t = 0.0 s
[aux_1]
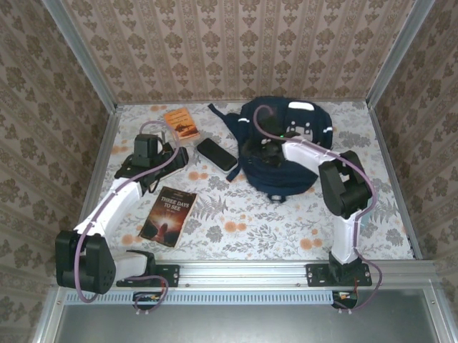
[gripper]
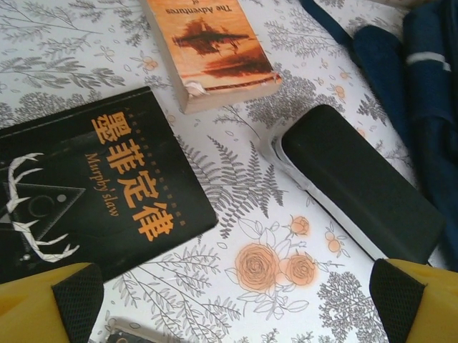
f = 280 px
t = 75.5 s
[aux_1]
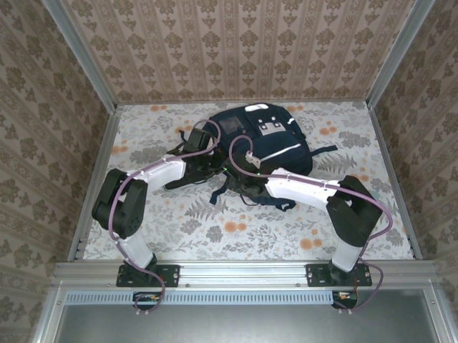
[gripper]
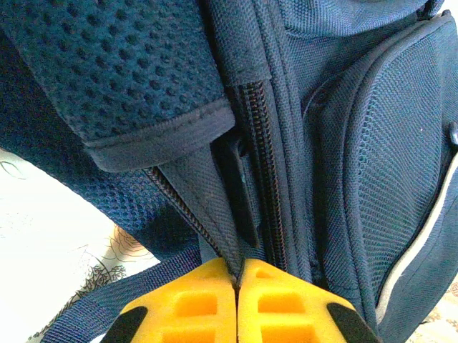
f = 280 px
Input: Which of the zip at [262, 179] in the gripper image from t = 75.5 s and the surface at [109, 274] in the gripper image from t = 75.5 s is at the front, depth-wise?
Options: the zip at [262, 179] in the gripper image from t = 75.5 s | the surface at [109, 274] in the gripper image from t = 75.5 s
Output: the zip at [262, 179] in the gripper image from t = 75.5 s
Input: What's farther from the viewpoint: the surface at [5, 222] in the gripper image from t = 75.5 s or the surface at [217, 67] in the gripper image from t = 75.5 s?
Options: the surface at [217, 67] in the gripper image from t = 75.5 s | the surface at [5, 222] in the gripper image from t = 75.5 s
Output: the surface at [5, 222] in the gripper image from t = 75.5 s
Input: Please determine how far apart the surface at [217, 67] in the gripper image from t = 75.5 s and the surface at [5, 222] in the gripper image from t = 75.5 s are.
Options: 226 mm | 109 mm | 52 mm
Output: 109 mm
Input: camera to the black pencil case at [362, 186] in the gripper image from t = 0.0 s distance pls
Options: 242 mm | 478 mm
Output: 242 mm
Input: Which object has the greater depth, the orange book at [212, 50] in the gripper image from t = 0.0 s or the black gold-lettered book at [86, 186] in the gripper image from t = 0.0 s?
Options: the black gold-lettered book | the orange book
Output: the orange book
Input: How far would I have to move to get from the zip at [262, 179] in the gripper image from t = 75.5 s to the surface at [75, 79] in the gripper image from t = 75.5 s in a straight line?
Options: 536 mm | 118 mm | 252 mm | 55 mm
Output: 55 mm
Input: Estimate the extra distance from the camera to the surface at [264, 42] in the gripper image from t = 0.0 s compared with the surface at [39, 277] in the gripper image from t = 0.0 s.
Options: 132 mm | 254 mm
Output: 254 mm
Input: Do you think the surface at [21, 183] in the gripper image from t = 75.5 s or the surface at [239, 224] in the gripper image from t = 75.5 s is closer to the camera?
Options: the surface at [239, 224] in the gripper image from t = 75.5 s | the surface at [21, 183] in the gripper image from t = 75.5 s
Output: the surface at [239, 224] in the gripper image from t = 75.5 s
